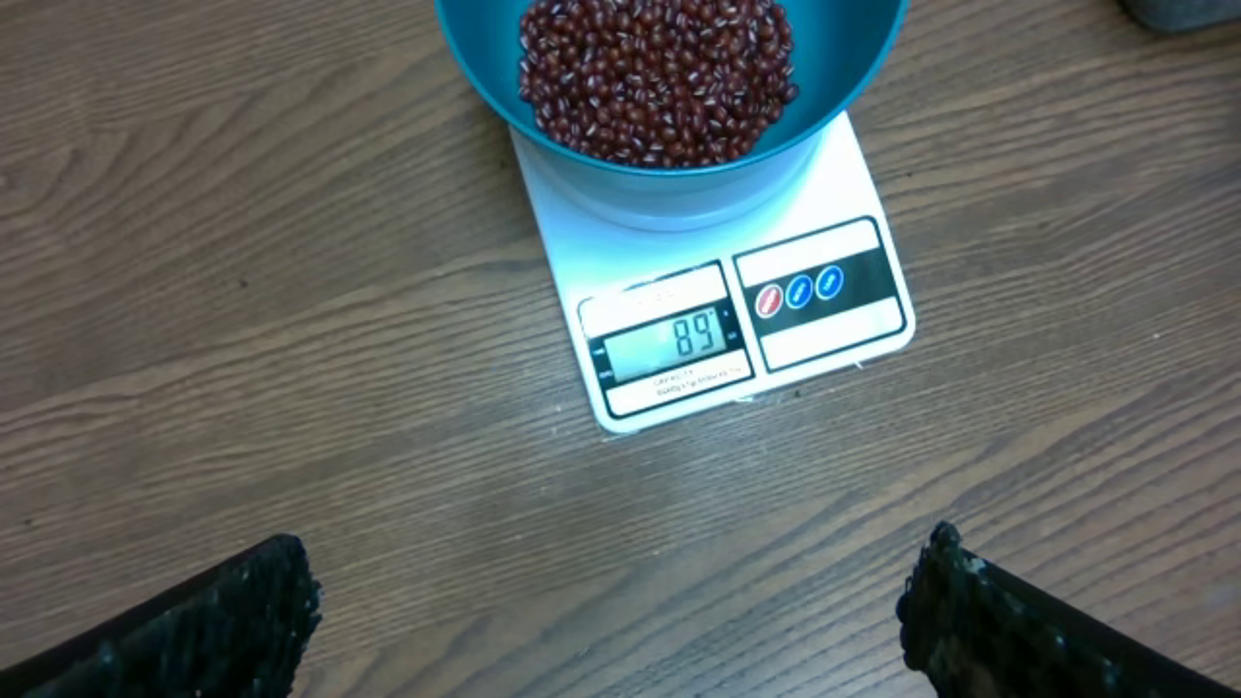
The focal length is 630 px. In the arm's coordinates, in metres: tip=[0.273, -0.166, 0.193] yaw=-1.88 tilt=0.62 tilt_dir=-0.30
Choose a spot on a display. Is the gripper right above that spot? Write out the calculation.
Display: pixel (673, 340)
Going straight down, the gripper lands at: (620, 492)
Gap right in the image ≈ 0.024 m
Gap up in the image ≈ 0.067 m
Image right, in the arm's axes = (cos(yaw), sin(yaw)) = (cos(-1.88), sin(-1.88)) = (-0.304, -0.953)
Image up, in the arm's axes = (-sin(yaw), cos(yaw)) = (0.953, -0.304)
Move = gap right × image right + gap up × image up = 0.024 × (-0.304, -0.953) + 0.067 × (0.953, -0.304) = (0.057, -0.043) m
Goal = tip + move = (0.273, -0.166) + (0.057, -0.043) = (0.330, -0.209) m
Distance to move = √(0.057² + (-0.043)²) = 0.071 m
Lined up (within 0.02 m)? 0.071 ≥ 0.02, so no
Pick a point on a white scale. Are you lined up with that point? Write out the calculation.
White scale: pixel (726, 309)
Going straight down, the gripper lands at: (620, 492)
Gap right in the image ≈ 0.046 m
Gap up in the image ≈ 0.082 m
Image right, in the arm's axes = (cos(yaw), sin(yaw)) = (cos(-1.88), sin(-1.88)) = (-0.304, -0.953)
Image up, in the arm's axes = (-sin(yaw), cos(yaw)) = (0.953, -0.304)
Move = gap right × image right + gap up × image up = 0.046 × (-0.304, -0.953) + 0.082 × (0.953, -0.304) = (0.064, -0.069) m
Goal = tip + move = (0.273, -0.166) + (0.064, -0.069) = (0.337, -0.235) m
Distance to move = √(0.064² + (-0.069)²) = 0.094 m
Lined up (within 0.02 m)? 0.094 ≥ 0.02, so no
